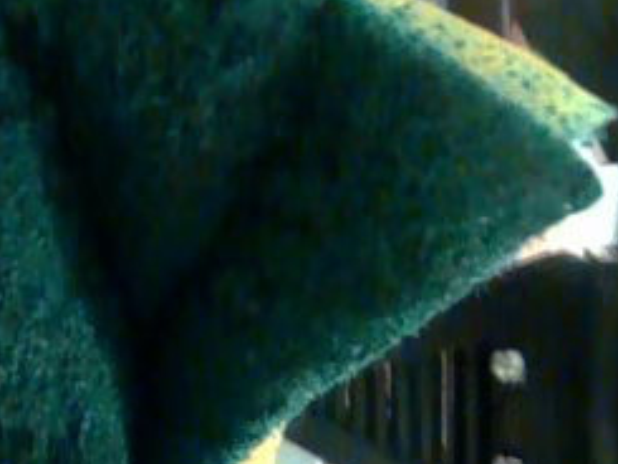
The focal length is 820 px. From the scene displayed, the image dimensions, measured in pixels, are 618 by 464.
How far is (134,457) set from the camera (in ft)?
0.261

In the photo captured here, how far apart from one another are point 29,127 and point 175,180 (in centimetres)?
1.5

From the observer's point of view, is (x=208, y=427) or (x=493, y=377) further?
(x=493, y=377)

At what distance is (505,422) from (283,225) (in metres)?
0.110

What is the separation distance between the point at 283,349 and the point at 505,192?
0.92 inches

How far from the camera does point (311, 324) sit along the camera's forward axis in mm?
77

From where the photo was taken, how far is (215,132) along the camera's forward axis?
76 mm

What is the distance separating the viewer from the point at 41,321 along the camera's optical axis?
7.4 cm

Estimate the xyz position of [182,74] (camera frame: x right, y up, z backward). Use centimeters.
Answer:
(-1.2, 1.4, -7.4)

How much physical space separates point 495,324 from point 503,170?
10.5cm

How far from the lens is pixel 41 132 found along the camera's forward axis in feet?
0.244

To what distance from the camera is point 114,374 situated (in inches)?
3.05

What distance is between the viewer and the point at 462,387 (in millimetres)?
179

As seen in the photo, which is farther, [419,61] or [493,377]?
[493,377]

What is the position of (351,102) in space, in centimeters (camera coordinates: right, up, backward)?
(0.3, 1.2, -7.6)

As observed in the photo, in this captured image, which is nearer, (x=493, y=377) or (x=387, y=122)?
(x=387, y=122)

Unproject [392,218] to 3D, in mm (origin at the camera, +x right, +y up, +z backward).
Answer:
(7, 1, -75)

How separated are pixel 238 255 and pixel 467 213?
0.021 metres

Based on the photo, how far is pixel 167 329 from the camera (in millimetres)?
81

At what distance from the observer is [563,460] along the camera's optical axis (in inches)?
6.49
